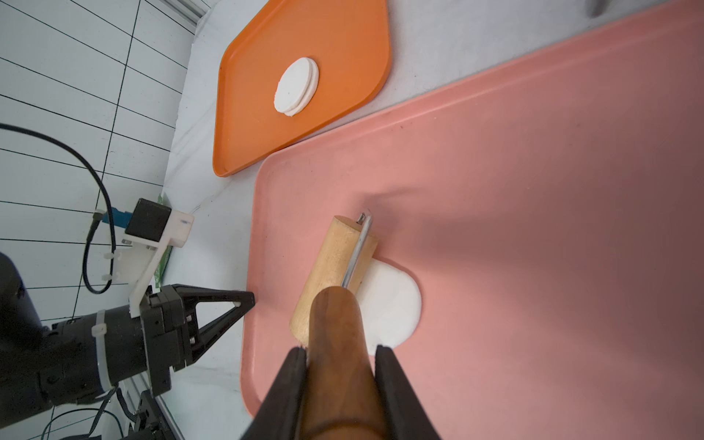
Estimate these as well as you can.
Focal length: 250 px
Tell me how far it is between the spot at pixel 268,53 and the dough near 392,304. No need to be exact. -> I get 35 centimetres.
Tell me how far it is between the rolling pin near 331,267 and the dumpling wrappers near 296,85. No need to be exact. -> I get 21 centimetres.
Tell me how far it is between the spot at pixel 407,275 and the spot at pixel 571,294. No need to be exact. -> I get 9 centimetres.
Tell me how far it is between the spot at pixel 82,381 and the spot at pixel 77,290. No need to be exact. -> I get 48 centimetres.
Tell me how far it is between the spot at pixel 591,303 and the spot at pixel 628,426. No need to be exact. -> I get 5 centimetres.
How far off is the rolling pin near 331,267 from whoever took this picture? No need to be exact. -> Depth: 17 centimetres.
